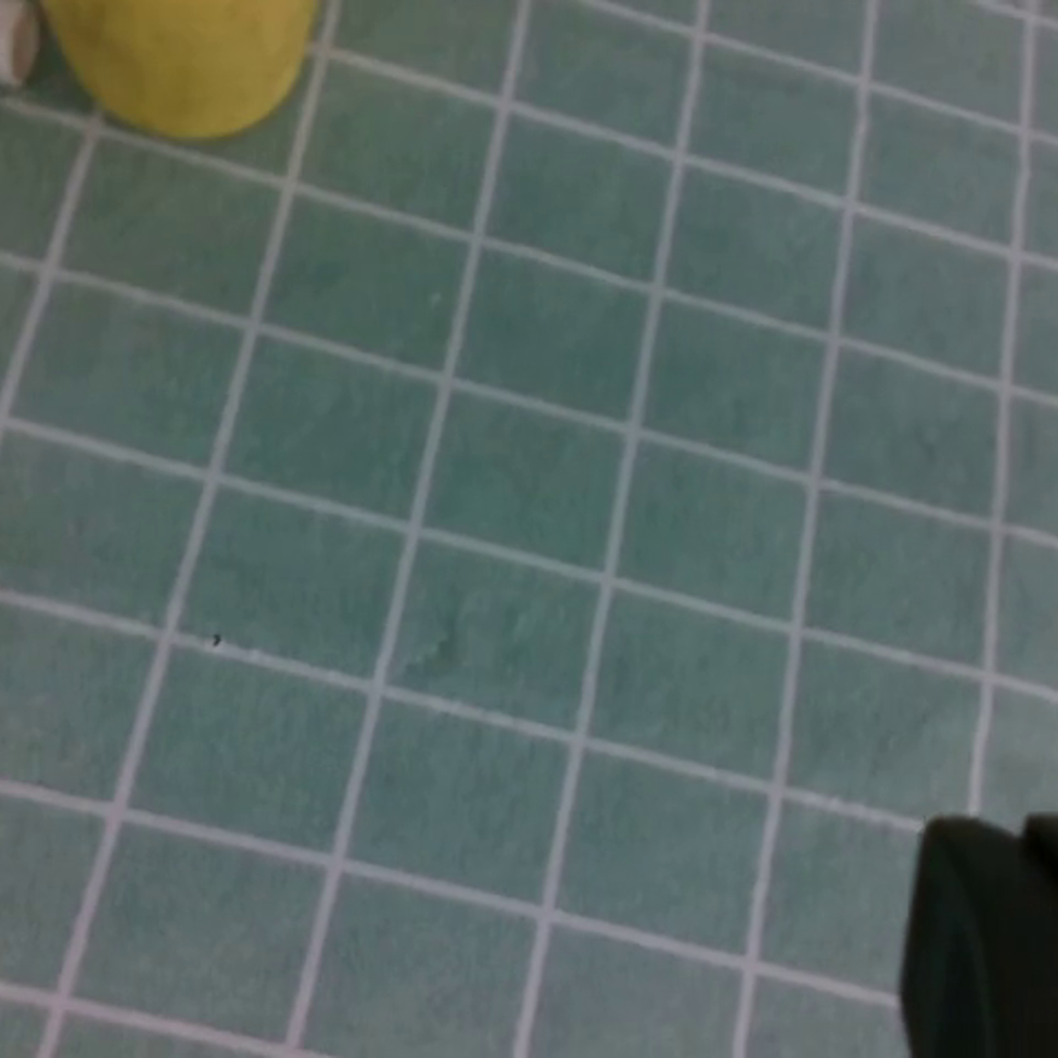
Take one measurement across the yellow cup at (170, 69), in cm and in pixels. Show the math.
Actual size ~ 5.3 cm
Edge pixels: (73, 69), (298, 69)
Apparent size = 298 - 73 = 225 px
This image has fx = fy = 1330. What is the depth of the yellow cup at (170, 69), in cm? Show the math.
Distance = focal length * actual size / apparent size = 1330 * 5.3 / 225 = 31.3 cm
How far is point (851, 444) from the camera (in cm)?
35.4
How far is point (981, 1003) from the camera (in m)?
0.084
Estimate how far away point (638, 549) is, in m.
0.334
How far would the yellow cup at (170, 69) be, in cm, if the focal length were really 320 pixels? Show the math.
Distance = focal length * actual size / apparent size = 320 * 5.3 / 225 = 7.5 cm
